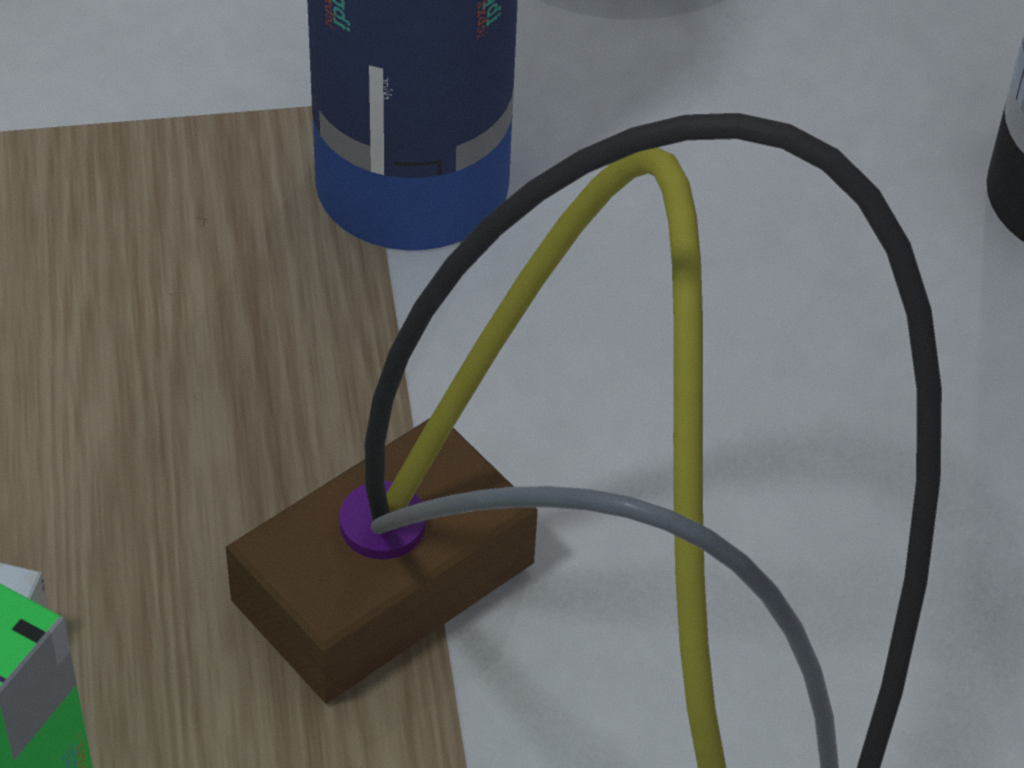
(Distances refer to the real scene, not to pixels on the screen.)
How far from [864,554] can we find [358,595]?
0.184 metres

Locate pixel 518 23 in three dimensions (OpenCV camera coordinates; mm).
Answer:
(3, -150, 1039)

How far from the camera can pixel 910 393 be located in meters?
0.920

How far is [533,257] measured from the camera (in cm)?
75.6

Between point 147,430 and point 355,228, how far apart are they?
4.69 inches

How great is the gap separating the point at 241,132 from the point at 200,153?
0.064ft

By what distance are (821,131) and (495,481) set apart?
24.6 cm

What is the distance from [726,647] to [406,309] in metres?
0.186

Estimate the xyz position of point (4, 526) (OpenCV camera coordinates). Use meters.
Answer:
(-0.176, 0.049, 0.869)

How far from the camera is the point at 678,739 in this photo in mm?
825

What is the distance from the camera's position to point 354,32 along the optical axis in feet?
2.872

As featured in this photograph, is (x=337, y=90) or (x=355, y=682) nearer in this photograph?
(x=355, y=682)

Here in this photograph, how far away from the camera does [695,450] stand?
660 mm

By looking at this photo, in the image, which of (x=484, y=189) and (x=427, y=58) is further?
(x=484, y=189)

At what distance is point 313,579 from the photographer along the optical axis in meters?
0.816

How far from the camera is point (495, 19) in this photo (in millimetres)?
883

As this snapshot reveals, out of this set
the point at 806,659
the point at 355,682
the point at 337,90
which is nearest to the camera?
the point at 806,659

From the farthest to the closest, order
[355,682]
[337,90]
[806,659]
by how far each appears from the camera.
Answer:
[337,90]
[355,682]
[806,659]

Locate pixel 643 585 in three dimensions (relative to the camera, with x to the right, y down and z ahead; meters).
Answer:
(0.045, 0.069, 0.863)

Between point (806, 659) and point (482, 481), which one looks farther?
point (482, 481)

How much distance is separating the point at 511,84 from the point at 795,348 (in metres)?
0.144

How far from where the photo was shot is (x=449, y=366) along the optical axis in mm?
922

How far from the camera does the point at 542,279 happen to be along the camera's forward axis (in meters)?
0.759
